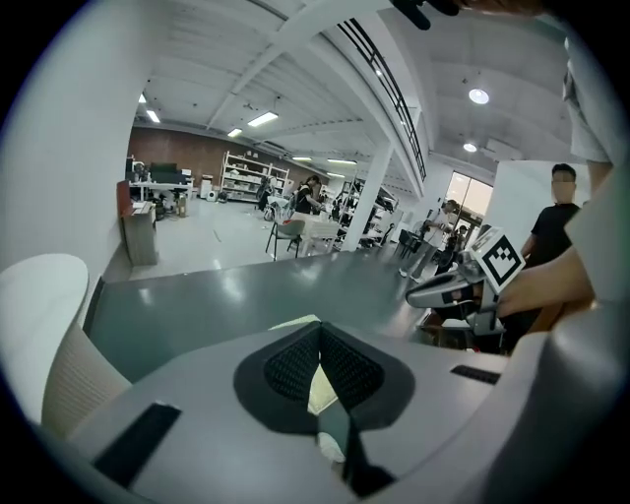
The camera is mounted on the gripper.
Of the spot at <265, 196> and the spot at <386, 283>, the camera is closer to the spot at <386, 283>.
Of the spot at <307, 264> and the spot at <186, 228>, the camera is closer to the spot at <307, 264>.
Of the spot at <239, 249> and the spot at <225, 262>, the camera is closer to the spot at <225, 262>.
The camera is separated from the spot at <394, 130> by 225 cm.
